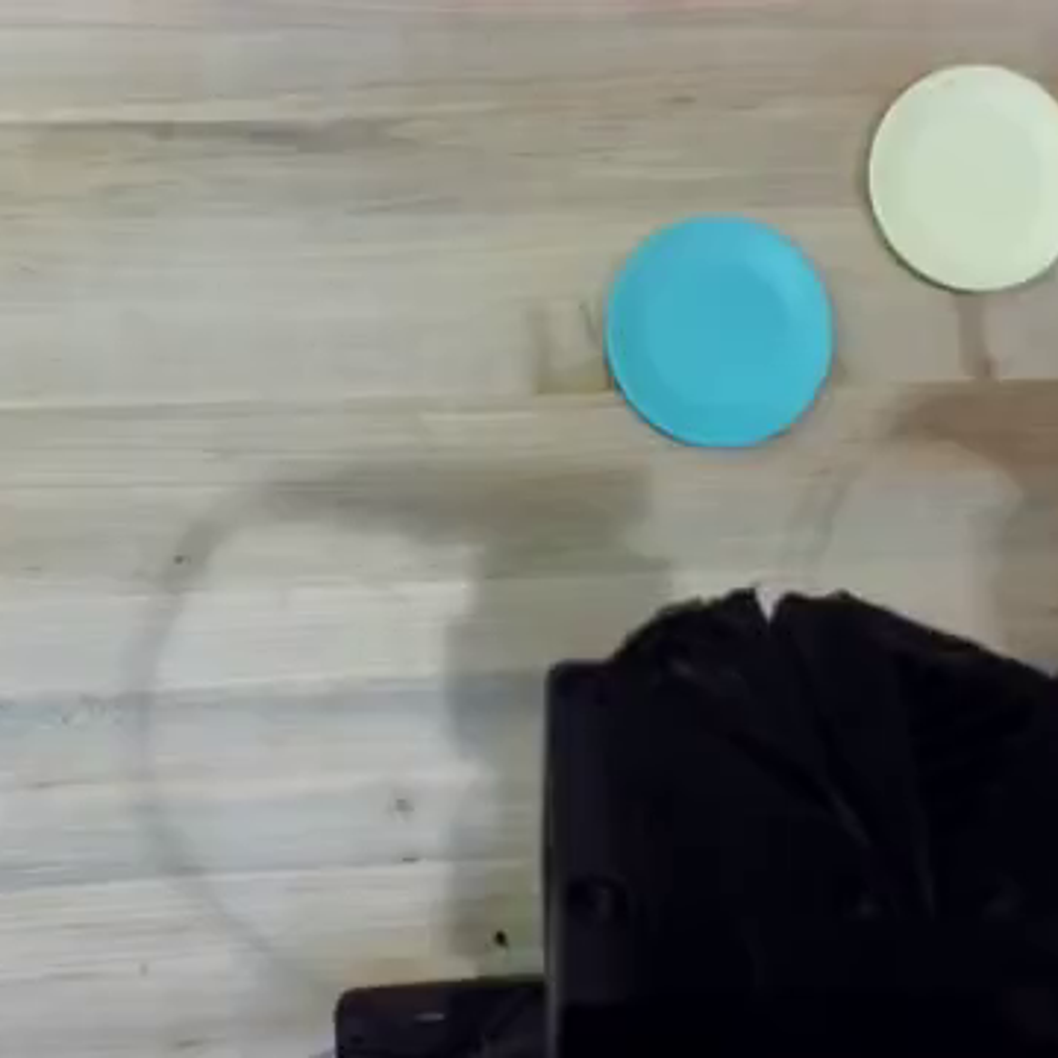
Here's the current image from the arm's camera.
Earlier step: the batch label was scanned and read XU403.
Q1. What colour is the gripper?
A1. The gripper is black.

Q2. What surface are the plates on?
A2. They are on a light wooden surface with visible grain.

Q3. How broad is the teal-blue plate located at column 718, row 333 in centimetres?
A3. ~11.6 cm

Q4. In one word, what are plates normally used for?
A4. Serving

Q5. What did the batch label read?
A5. It read XU403.

